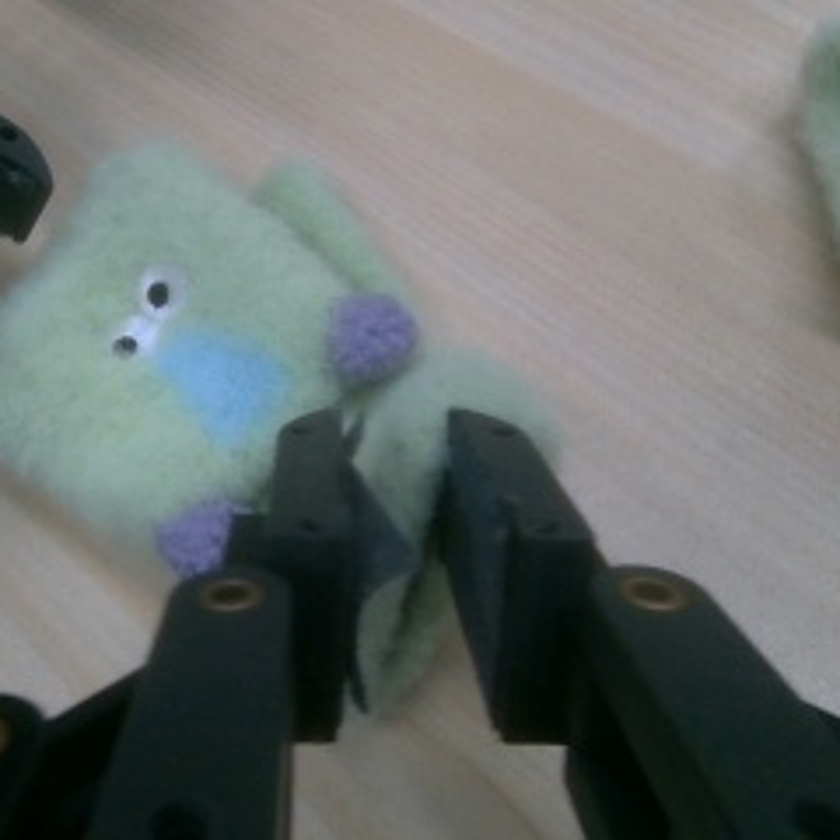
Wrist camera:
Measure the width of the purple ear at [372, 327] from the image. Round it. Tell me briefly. The purple ear at [372, 327]: about 0.01 m.
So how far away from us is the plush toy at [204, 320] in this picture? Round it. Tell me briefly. The plush toy at [204, 320] sits about 0.12 m away.
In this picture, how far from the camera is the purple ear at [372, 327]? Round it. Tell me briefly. Depth: 0.10 m.
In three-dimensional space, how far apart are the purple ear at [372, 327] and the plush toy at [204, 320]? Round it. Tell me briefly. That's roughly 0.03 m.
